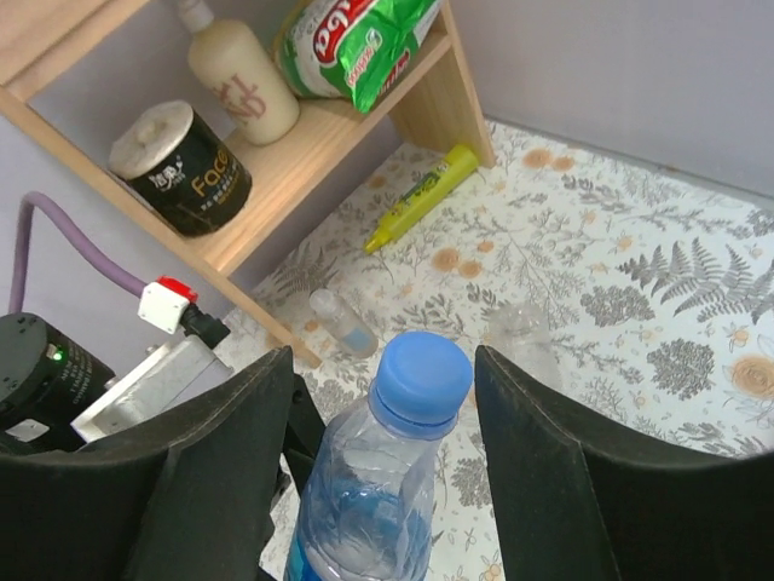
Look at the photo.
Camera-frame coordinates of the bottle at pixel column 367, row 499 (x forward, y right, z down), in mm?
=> (178, -8, 76)
